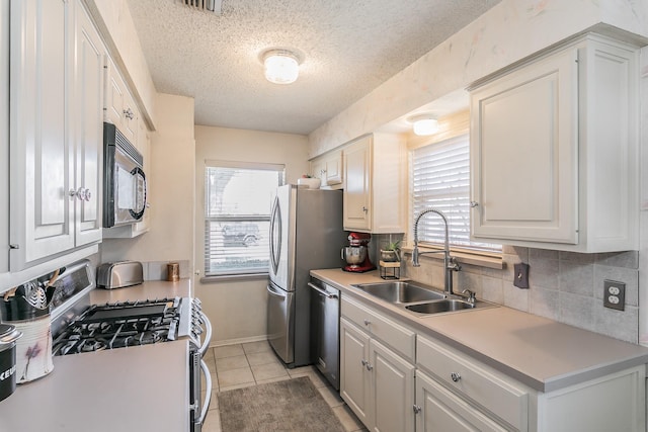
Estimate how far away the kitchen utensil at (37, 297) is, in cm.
122.6
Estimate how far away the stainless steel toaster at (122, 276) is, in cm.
248.6
